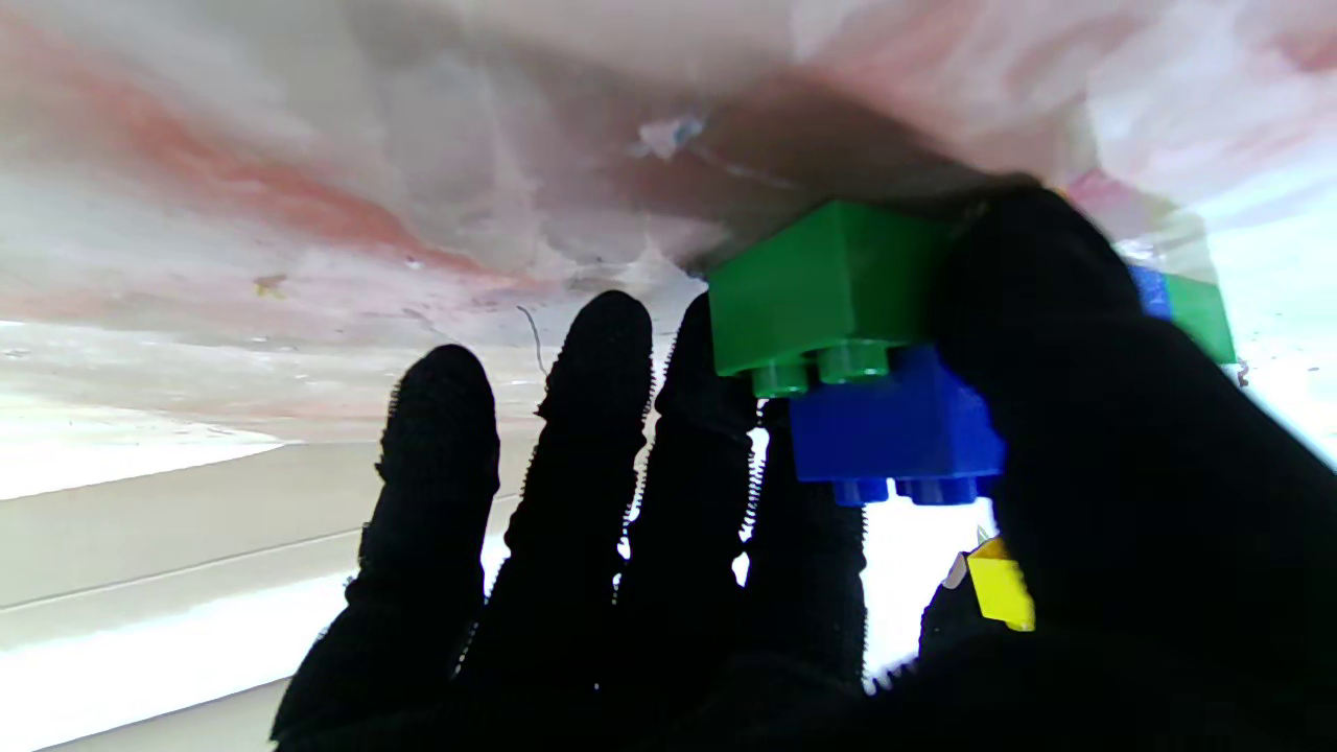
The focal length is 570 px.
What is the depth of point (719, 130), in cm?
6.2
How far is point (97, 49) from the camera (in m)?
0.045
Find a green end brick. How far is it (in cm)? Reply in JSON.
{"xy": [819, 301], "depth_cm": 7.9}
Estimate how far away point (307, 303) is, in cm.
10.7
